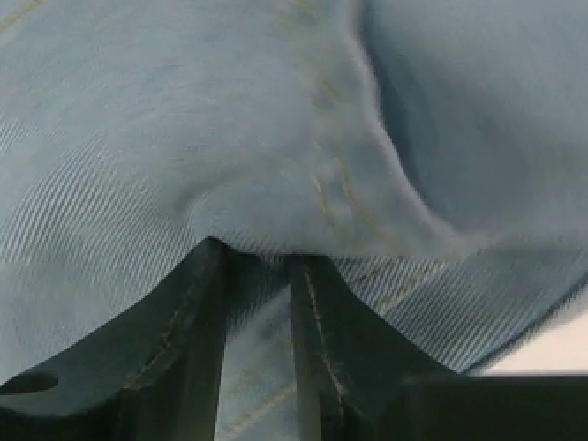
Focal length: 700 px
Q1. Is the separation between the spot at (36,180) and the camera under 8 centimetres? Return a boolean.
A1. false

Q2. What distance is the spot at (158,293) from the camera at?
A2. The camera is 10.9 centimetres from the spot at (158,293).

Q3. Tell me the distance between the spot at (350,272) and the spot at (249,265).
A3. ~2.2 centimetres

